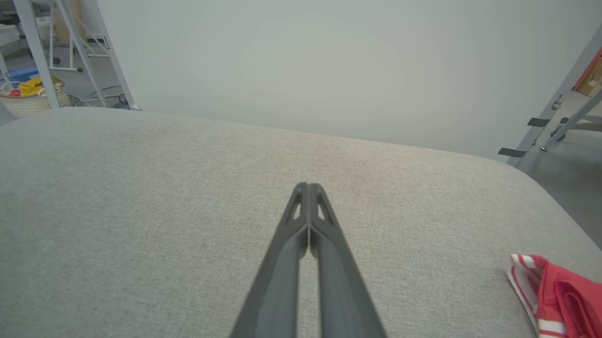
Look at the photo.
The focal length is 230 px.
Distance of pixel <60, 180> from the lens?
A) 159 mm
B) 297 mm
B)
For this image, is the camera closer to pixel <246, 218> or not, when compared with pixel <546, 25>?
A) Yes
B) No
A)
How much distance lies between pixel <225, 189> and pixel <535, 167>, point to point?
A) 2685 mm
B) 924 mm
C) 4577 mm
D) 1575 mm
D)
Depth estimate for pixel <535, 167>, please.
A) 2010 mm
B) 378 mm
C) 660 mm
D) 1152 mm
D)
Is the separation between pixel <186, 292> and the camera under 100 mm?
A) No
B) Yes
A)
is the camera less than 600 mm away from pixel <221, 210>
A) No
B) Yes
B)
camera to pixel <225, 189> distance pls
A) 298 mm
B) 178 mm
A)
